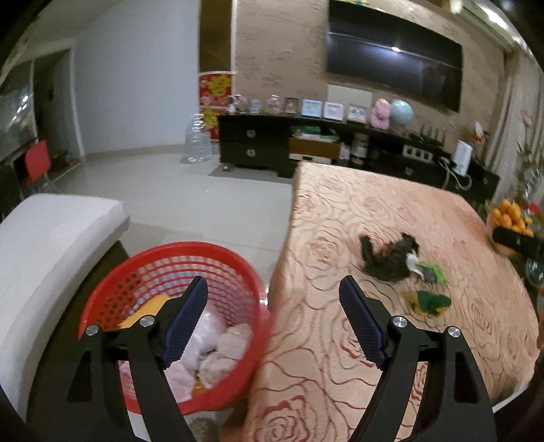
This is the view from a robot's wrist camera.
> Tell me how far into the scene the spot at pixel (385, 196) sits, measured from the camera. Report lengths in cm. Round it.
about 50 centimetres
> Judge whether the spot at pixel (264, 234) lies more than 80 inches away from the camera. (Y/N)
N
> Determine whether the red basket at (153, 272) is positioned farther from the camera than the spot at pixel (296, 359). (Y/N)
Y
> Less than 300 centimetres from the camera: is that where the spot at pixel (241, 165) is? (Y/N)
Y
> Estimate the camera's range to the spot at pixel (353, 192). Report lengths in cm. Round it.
about 50 centimetres
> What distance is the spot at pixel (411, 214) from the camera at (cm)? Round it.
about 44 centimetres
